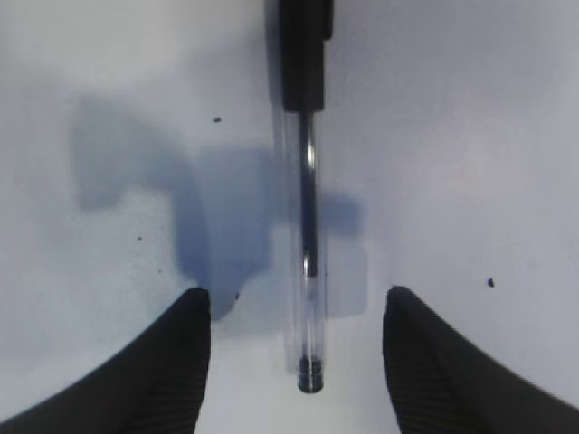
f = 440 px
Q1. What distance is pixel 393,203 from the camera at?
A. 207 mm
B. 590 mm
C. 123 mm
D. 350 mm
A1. C.

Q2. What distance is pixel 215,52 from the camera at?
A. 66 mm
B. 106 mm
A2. B.

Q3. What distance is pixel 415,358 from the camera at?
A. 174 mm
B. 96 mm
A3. B.

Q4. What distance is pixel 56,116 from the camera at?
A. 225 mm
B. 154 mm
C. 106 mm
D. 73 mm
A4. C.

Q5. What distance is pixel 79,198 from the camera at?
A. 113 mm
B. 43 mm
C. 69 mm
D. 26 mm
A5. A.

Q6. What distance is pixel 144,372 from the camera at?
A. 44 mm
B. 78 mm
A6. B.

